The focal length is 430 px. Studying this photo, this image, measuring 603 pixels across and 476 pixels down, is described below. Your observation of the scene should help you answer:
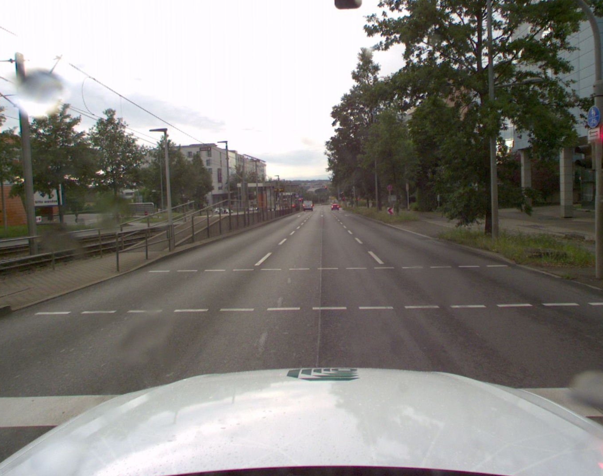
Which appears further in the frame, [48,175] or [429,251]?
[48,175]

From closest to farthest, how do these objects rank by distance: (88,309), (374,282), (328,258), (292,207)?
(88,309), (374,282), (328,258), (292,207)

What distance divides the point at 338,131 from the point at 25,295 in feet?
129

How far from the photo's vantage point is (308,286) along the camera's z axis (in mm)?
8225

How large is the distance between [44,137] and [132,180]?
478 inches

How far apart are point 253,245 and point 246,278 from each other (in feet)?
25.6

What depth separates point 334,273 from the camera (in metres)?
9.81

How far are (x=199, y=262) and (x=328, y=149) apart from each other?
1428 inches

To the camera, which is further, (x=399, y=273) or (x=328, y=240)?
(x=328, y=240)

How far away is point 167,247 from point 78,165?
34.8 metres

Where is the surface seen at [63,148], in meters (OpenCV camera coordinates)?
(-22.46, -8.45, 40.86)

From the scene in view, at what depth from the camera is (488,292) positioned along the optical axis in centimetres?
735

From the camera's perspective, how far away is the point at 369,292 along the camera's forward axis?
25.1 feet

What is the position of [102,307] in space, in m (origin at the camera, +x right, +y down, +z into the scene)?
(-3.13, 1.07, 6.99)

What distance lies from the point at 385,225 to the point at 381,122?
11551 mm

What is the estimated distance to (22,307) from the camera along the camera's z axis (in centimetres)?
719

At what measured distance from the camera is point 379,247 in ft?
50.4

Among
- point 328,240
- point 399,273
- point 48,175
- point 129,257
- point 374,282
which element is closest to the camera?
point 374,282

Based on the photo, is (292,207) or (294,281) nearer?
(294,281)

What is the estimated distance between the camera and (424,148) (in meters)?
47.8

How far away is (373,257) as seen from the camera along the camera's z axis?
12.6 m

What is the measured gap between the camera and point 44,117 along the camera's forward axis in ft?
136

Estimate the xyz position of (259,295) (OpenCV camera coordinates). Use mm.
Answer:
(-739, 968, 7633)
